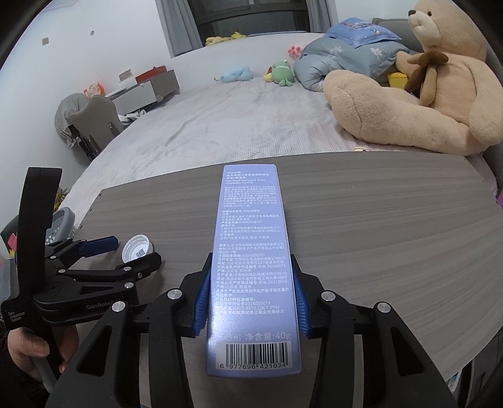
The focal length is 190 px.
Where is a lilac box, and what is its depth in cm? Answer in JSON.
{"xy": [252, 319], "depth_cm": 7.9}
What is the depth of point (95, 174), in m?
0.639
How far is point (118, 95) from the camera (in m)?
1.077
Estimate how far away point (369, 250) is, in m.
0.147
